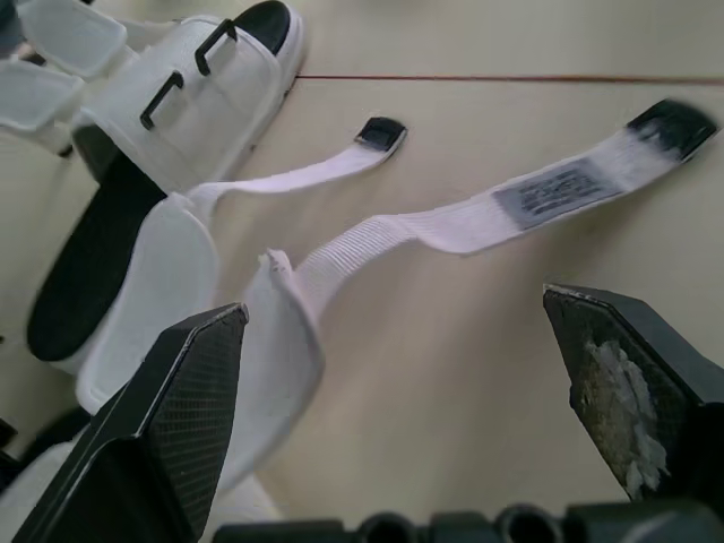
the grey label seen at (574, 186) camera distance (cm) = 15.3
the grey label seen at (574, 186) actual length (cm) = 3.6
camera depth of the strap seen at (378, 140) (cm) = 21.6
